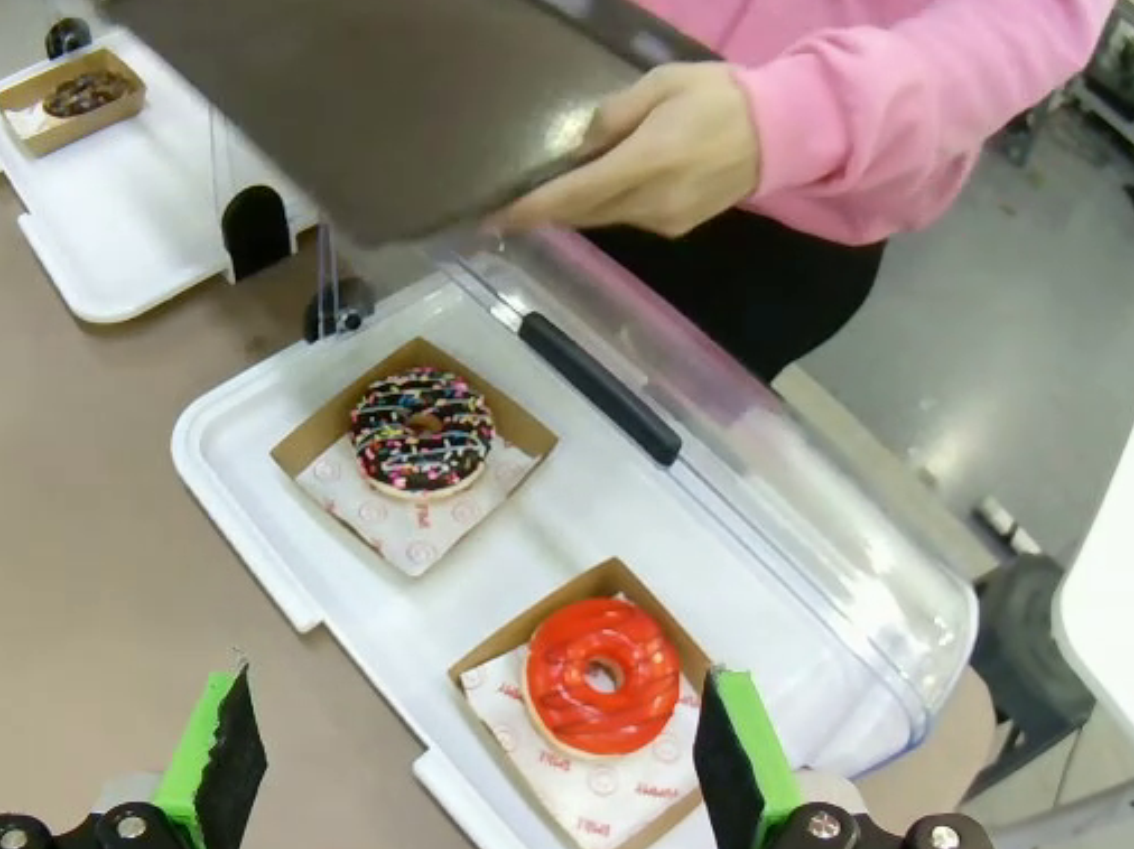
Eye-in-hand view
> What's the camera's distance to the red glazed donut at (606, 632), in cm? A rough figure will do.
approximately 45 centimeters
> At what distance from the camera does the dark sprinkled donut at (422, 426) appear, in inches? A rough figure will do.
approximately 21 inches
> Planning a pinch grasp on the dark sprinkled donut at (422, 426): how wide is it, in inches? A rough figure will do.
approximately 4 inches
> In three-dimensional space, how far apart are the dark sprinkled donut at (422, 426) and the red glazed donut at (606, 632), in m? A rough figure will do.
approximately 0.18 meters
